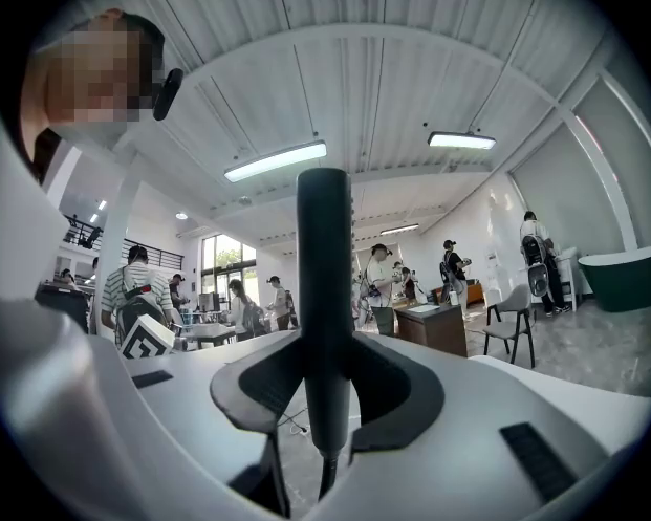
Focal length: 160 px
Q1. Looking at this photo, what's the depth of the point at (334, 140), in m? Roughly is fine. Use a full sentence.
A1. The point at (334, 140) sits 1.7 metres from the camera.

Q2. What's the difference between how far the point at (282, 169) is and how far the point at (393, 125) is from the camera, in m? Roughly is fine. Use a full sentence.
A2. The depth gap between the point at (393, 125) and the farther point at (282, 169) is 0.6 metres.

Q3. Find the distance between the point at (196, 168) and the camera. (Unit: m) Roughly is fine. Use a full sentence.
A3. Measured from the camera, the point at (196, 168) is 1.6 metres away.

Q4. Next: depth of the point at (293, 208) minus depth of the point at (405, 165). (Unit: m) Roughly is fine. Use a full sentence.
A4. Measured from the camera, the point at (293, 208) sits behind the point at (405, 165) by 0.9 metres.

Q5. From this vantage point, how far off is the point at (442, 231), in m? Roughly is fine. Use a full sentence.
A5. The camera's distance to the point at (442, 231) comes out to 4.3 metres.

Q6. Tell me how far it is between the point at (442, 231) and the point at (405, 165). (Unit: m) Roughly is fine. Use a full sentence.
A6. The point at (442, 231) and the point at (405, 165) sit about 3.3 metres from each other.

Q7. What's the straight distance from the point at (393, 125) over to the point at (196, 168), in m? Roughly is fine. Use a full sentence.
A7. The point at (393, 125) and the point at (196, 168) sit about 2.6 metres from each other.

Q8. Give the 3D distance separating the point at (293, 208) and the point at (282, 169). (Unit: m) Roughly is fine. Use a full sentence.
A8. The point at (282, 169) lies at a distance from the point at (293, 208) of about 1.1 metres.

